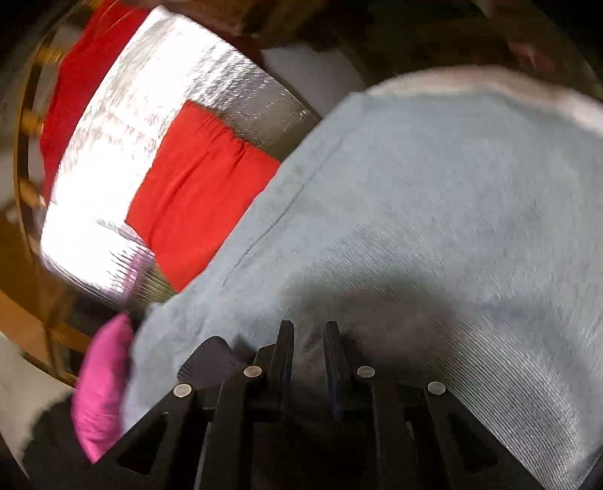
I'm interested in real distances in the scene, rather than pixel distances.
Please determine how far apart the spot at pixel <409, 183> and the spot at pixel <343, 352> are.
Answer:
About 124 millimetres.
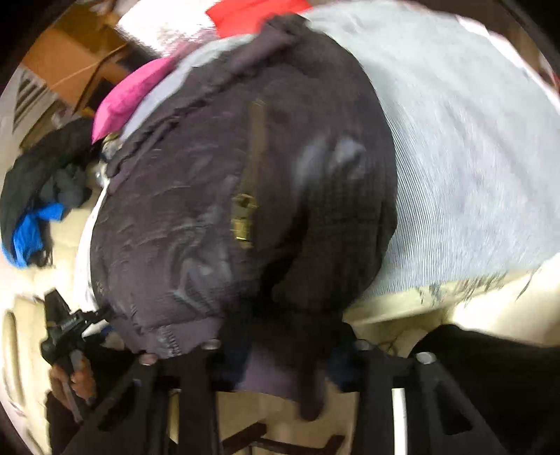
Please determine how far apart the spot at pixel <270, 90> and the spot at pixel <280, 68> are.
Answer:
About 38 millimetres.
